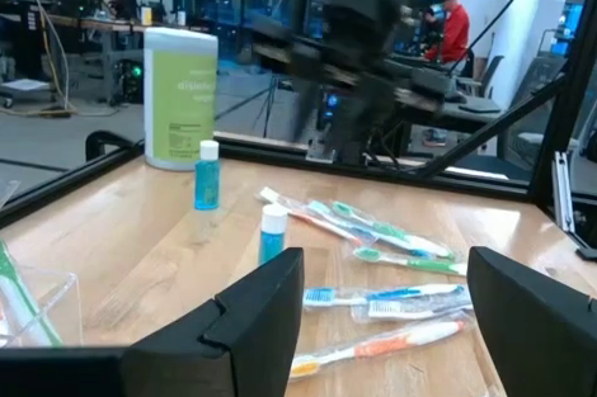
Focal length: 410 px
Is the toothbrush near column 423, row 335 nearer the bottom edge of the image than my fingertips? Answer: yes
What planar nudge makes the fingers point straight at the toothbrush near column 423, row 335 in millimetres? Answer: right 58 and down 192
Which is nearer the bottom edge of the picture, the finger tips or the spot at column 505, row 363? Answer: the spot at column 505, row 363
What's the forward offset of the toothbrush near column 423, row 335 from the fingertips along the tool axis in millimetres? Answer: 203
